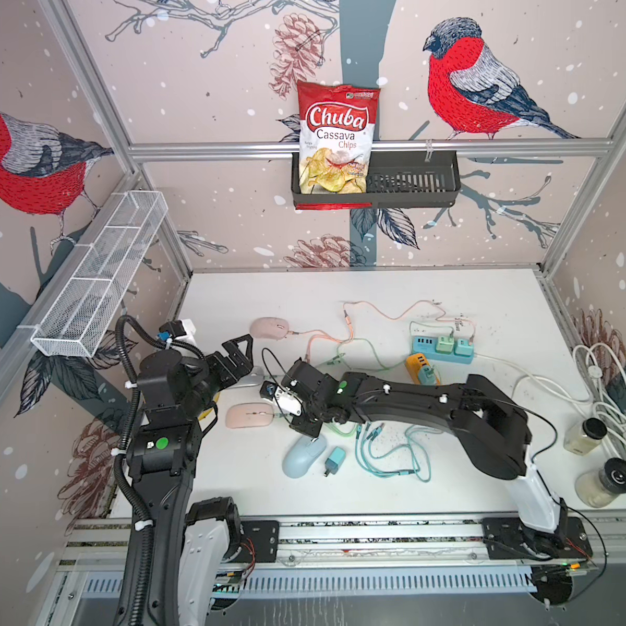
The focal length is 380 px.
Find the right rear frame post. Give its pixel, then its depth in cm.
(584, 202), 106.3 cm
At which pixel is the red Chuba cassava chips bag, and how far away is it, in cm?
(335, 173), 88.4 cm
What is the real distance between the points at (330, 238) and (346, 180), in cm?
33.5
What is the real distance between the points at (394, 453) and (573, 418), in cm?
44.8
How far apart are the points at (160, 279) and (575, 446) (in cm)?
117.9
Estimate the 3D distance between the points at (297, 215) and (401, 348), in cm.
49.7
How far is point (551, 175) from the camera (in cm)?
103.4
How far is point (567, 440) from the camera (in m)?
0.860
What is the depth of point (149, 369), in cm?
52.8
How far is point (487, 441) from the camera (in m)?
0.496
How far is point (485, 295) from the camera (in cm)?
121.1
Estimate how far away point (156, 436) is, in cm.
50.9
